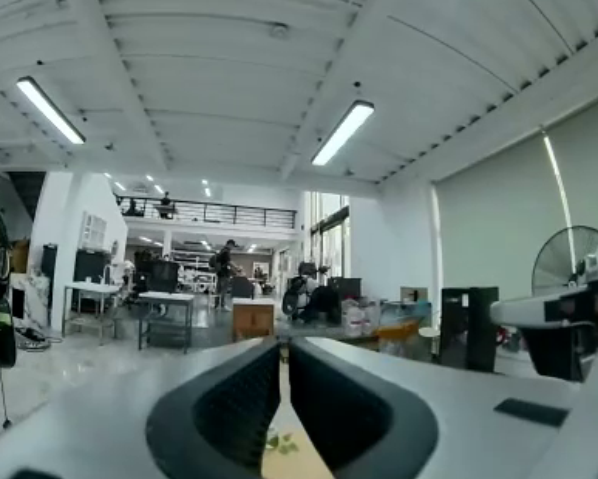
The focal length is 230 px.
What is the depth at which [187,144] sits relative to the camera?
296.2cm

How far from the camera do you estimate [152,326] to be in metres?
3.087

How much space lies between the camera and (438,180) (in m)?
3.174

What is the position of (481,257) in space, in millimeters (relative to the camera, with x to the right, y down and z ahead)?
(2355, 264, 2622)

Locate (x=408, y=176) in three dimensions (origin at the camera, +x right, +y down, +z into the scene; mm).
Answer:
(1843, -1018, 3621)

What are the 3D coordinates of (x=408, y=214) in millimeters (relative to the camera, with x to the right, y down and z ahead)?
(1846, -407, 3719)

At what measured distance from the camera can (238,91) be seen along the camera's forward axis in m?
2.021

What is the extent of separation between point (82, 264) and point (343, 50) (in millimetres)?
4544

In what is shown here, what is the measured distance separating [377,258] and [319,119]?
2.959m

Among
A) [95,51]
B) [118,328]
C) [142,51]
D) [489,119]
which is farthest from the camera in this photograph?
[118,328]

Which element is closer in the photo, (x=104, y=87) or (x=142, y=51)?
(x=142, y=51)

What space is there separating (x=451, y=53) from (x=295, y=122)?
5.837 ft

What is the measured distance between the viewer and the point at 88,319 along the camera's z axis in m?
2.689

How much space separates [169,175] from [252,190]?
274.0cm

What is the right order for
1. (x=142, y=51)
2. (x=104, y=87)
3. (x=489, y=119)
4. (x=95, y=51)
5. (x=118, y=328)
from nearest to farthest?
(x=95, y=51), (x=142, y=51), (x=104, y=87), (x=489, y=119), (x=118, y=328)

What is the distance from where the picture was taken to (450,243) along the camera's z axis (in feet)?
10.153

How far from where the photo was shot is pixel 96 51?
107.7 centimetres

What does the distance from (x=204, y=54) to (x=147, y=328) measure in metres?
3.642

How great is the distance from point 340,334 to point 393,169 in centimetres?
292.6

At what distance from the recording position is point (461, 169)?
2.725m

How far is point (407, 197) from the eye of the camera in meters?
3.752

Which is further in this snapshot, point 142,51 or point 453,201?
point 453,201

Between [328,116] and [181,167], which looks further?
[181,167]
